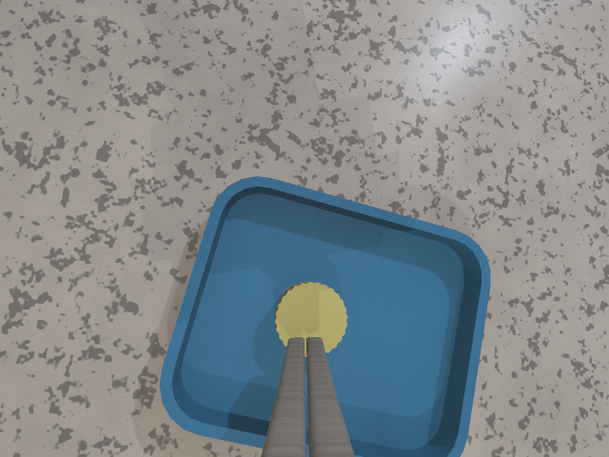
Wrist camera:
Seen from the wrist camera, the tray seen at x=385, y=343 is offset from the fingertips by 4.1 cm to the right.
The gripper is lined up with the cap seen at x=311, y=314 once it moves 0.3 cm to the right and 0.6 cm up.
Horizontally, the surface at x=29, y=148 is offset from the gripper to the left.
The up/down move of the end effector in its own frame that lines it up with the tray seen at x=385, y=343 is 1.7 cm down.
